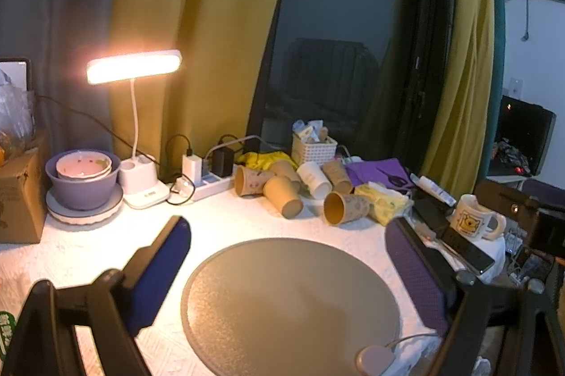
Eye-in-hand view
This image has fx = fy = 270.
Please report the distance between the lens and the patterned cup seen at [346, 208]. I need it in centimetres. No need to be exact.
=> 54
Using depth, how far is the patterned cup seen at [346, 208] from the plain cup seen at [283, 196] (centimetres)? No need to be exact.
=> 13
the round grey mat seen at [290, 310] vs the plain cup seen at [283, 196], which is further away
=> plain cup
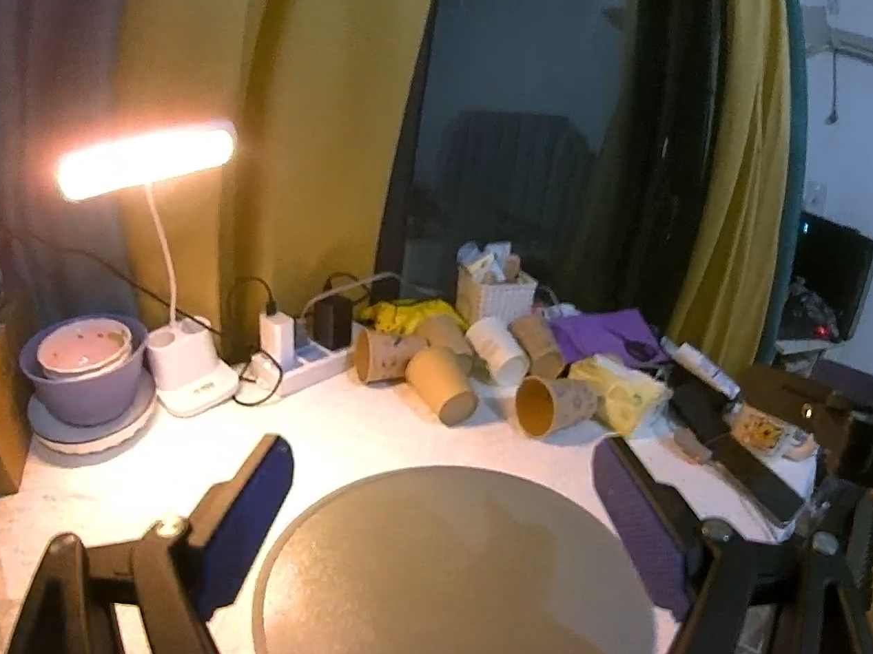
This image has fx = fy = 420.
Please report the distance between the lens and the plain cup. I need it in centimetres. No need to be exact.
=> 47
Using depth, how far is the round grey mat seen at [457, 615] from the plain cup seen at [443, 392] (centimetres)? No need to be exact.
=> 25
